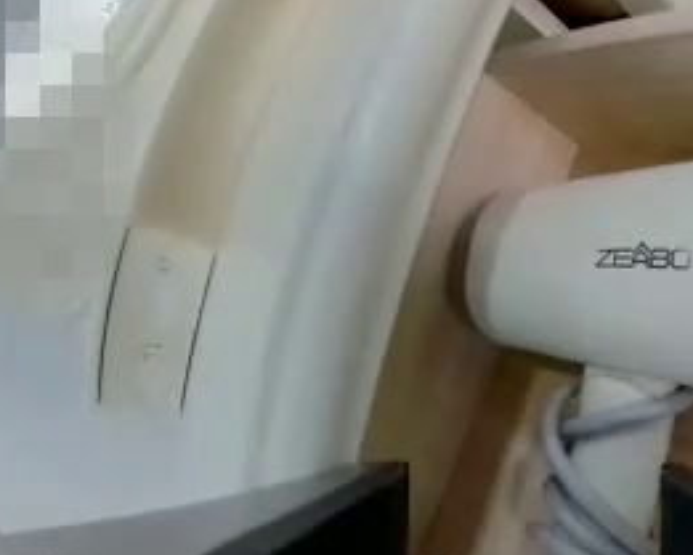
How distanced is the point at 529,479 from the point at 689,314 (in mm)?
120

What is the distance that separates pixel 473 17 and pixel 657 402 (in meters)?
0.124

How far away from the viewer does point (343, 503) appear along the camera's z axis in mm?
73

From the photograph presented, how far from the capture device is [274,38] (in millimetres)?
390

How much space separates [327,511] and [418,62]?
0.101 metres

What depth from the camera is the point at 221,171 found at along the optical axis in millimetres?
394

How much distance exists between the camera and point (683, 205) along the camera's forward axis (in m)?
0.082

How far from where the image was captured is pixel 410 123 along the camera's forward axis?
9.7cm

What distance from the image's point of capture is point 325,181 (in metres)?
0.107

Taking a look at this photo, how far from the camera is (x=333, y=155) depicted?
0.352ft

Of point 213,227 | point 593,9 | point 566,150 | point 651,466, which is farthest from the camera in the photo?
point 213,227

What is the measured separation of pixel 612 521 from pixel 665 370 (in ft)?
0.156

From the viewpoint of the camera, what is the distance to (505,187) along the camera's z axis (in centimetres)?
16.3

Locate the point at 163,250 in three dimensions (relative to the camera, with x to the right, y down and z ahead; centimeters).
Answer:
(-15.8, -2.2, 36.5)

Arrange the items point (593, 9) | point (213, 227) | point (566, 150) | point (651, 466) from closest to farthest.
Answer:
point (651, 466), point (593, 9), point (566, 150), point (213, 227)

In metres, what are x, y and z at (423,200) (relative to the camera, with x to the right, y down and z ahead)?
(0.020, -0.021, 0.108)

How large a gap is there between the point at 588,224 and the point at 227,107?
0.369m

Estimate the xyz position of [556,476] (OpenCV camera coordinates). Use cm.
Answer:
(5.8, 6.2, 10.2)

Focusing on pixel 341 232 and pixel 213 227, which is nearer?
pixel 341 232

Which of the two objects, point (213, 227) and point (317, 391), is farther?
point (213, 227)

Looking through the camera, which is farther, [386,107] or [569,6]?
[569,6]

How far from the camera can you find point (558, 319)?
107 millimetres
